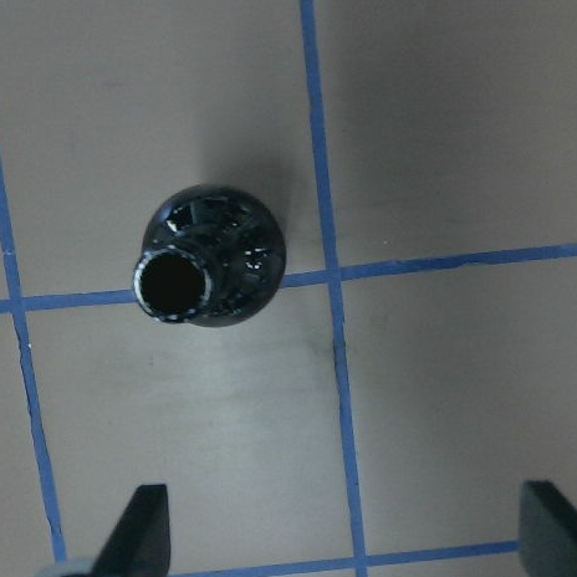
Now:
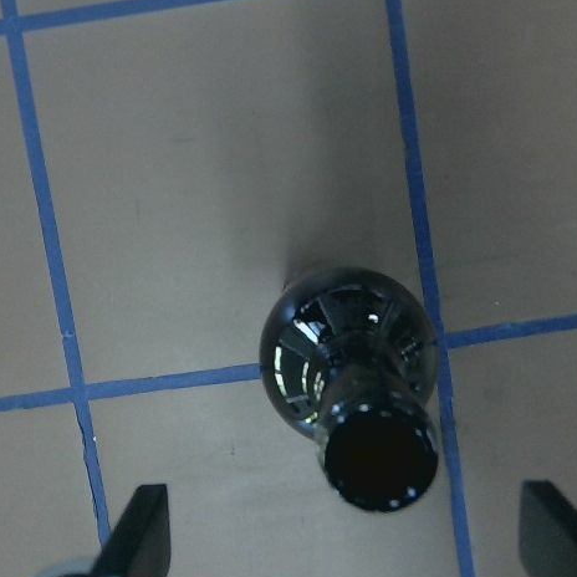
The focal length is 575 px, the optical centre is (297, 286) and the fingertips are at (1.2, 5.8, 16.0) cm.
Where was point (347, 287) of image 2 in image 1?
[218, 198]
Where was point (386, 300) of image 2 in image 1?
[248, 213]
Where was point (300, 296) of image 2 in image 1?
[177, 201]
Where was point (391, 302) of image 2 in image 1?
[251, 216]
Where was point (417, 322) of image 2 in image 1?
[271, 234]
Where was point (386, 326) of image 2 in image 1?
[239, 230]
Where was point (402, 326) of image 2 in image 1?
[255, 234]
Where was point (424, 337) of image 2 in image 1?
[276, 247]
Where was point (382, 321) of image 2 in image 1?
[238, 227]
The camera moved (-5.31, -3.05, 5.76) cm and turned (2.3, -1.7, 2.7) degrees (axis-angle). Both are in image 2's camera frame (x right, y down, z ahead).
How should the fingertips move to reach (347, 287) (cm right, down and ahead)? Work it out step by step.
In image 1: (218, 198)
Lens distortion: small
Corrected for the turn = (218, 198) rotated by (-2.3, 1.7, -2.7) degrees = (232, 225)
Disparity in x = 232 − 347 = -115 px
Pixels from centre = 232 − 297 = -65 px
Depth = (focal length × move right − pixels from centre × move ahead) ÷ disparity = (575 × (-5.31) − (-65) × 5.76) ÷ (-115) = (-3053.25 − (-374.4)) ÷ (-115) = -2678.85 ÷ (-115) = 23.3 cm
Right of the camera = (x − centre x) × depth ÷ focal length = (347 − 297) × 23.3 ÷ 575 = 2.0 cm
Down from the camera = (y − centre y) × depth ÷ focal length = (287 − 286) × 23.3 ÷ 575 = 0.0 cm
From the fingertips = (right, down, depth) − fingertips = (2.0, 0.0, 23.3) − (1.2, 5.8, 16.0) = (0.8, -5.8, 7.3) cm
Would closing now pinch that exact spot? no
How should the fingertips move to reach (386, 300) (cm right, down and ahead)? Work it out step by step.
In image 1: (248, 213)
Lens distortion: small
Corrected for the turn = (248, 213) rotated by (-2.3, 1.7, -2.7) degrees = (262, 238)
Disparity in x = 262 − 386 = -124 px
Pixels from centre = 262 − 297 = -35 px
Depth = (focal length × move right − pixels from centre × move ahead) ÷ disparity = (575 × (-5.31) − (-35) × 5.76) ÷ (-124) = (-3053.25 − (-201.6)) ÷ (-124) = -2851.65 ÷ (-124) = 23.0 cm
Right of the camera = (x − centre x) × depth ÷ focal length = (386 − 297) × 23.0 ÷ 575 = 3.6 cm
Down from the camera = (y − centre y) × depth ÷ focal length = (300 − 286) × 23.0 ÷ 575 = 0.6 cm
From the fingertips = (right, down, depth) − fingertips = (3.6, 0.6, 23.0) − (1.2, 5.8, 16.0) = (2.4, -5.2, 7.0) cm
Would closing now pinch that exact spot? no
